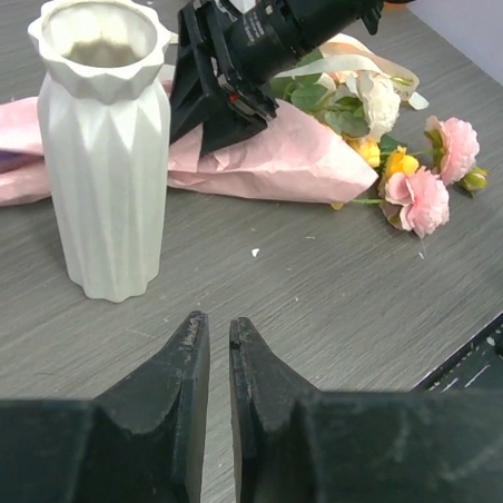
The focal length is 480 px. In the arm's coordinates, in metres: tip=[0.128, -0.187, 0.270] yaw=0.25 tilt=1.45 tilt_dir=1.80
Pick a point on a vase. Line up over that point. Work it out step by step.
Vase: pixel (98, 38)
Where the gripper would land: (159, 475)
Gap right in the picture: about -0.065 m
Gap up in the picture: about 0.194 m
Picture right, in the arm's axes = (cos(yaw), sin(yaw)) = (cos(0.25), sin(0.25)) = (0.969, 0.247)
Picture up, in the arm's axes = (-sin(yaw), cos(yaw)) = (-0.247, 0.969)
Move = gap right * picture right + gap up * picture up = -0.065 * (0.969, 0.247) + 0.194 * (-0.247, 0.969) = (-0.111, 0.172) m
Target = tip + move = (0.128, -0.187) + (-0.111, 0.172) = (0.017, -0.015) m
Length of the move = sqrt((-0.111)^2 + 0.172^2) = 0.205 m
Lined up already (within 0.02 m)? 0.205 >= 0.02, so no
